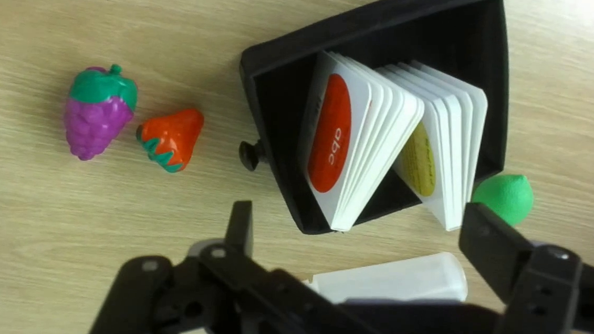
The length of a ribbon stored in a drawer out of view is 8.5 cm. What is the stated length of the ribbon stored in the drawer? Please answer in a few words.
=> 8.5 cm
How much extra depth does the surface at (82, 320) have over the surface at (71, 58) (inches)? No need to be exact.
=> 5 in
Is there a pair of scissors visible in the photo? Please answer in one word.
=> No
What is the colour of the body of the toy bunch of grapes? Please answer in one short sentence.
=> The body of the toy bunch of grapes is purple.
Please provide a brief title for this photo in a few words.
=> Cards and Toys on a Table
i need the depth for the surface at (268, 190)
Report lengths in inches. No need to be exact.
=> 14 in
Of the green toy at pixel (505, 197) and the toy strawberry at pixel (172, 138), which is a longer way from the camera?
=> the green toy
